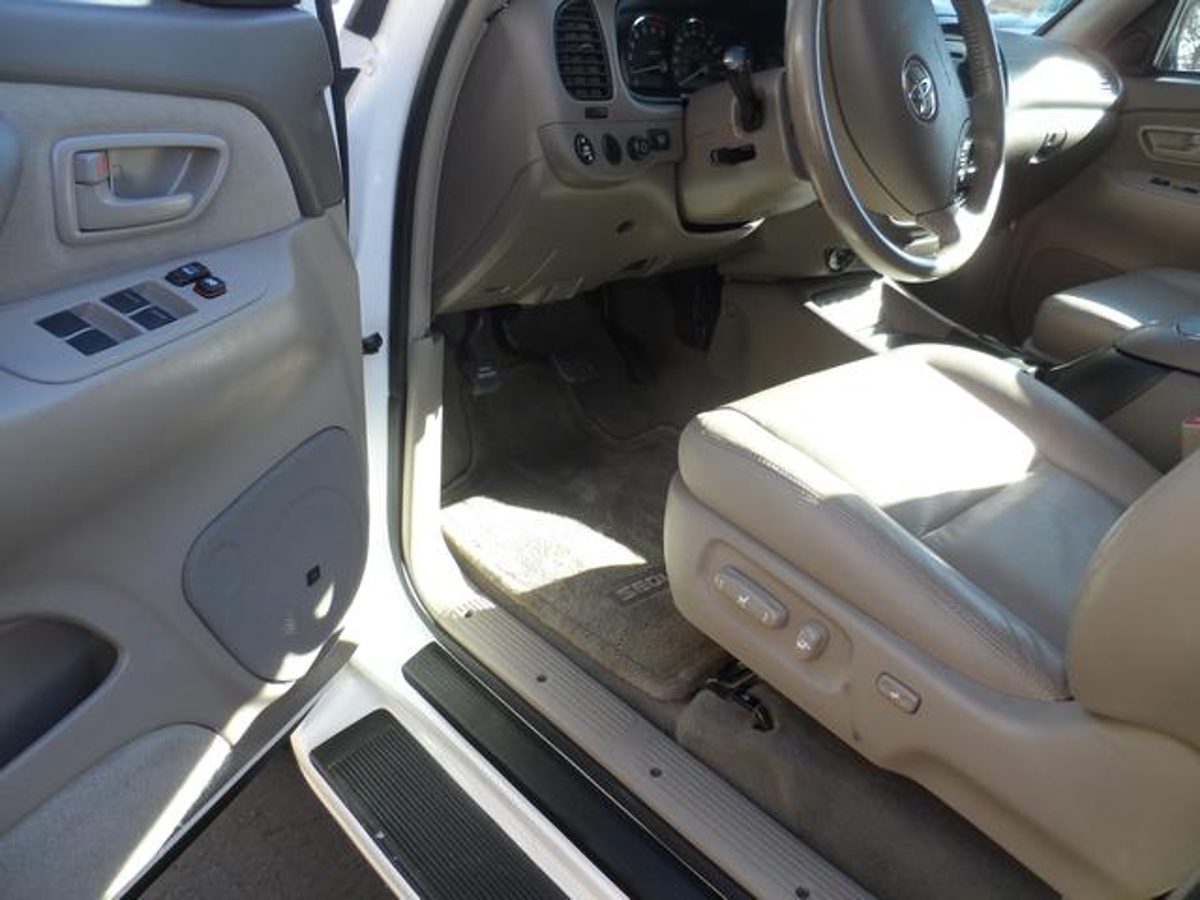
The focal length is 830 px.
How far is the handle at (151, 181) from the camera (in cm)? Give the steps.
Edge pixels: (52, 188), (228, 168)
Real span ≈ 12.3 cm
Span in the image = √((228 − 52)² + (188 − 168)²) = 177 px
Distance from the camera = focal length × real span ÷ span in the image = 830 × 12.3 ÷ 177 = 57.7 cm
